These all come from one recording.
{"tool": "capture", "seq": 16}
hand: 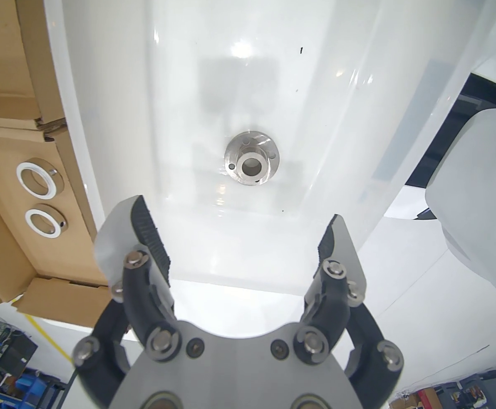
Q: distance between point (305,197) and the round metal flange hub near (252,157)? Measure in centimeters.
About 9.0 cm.
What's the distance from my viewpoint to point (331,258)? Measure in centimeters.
Close to 9.4 cm.
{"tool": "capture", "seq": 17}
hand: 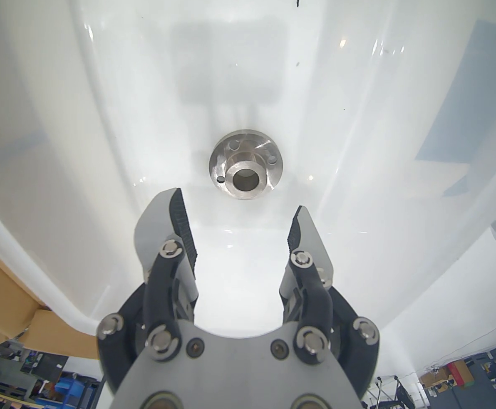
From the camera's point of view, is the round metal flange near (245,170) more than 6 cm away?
yes
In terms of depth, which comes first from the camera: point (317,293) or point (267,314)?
Point (317,293) is closer to the camera.
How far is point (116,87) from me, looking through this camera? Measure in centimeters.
Roughly 12.2 cm from the viewpoint.
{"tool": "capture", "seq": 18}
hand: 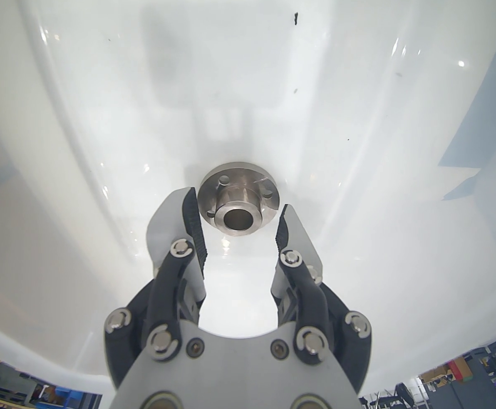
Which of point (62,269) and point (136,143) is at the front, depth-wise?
Point (136,143) is in front.
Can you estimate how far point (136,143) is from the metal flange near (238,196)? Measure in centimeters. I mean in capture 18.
Looks like 6.9 cm.
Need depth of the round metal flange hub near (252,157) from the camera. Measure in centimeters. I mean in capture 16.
Looks like 18.5 cm.
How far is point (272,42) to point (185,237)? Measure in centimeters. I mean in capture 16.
~23.5 cm
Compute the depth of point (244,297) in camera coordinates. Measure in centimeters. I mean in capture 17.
Its depth is about 28.4 cm.
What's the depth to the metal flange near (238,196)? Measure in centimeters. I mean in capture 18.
Estimated at 11.9 cm.
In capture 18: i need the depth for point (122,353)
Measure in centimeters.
It's roughly 5.7 cm from the lens.
